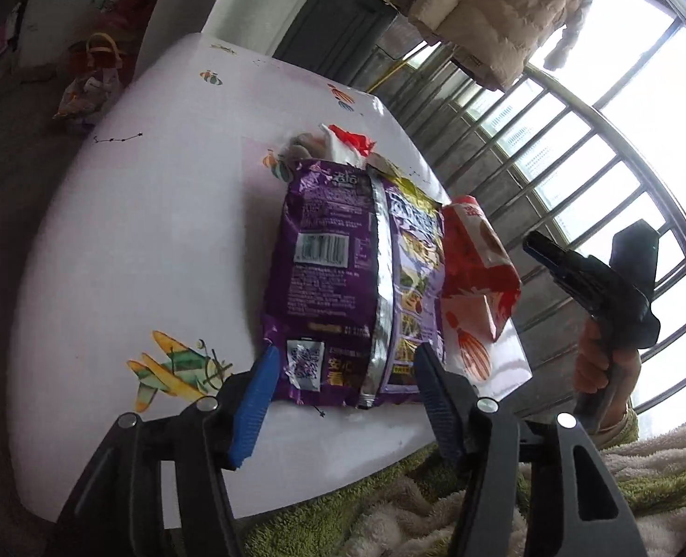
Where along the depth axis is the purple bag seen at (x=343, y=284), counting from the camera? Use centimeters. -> Approx. 18.2 centimetres.
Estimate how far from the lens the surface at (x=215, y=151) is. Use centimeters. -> Approx. 24.0 centimetres.
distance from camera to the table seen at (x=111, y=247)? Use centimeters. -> Approx. 13.9 centimetres.
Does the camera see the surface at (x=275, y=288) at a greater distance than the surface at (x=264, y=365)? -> Yes.
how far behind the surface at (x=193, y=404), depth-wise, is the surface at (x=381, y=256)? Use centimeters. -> Approx. 12.4 centimetres.
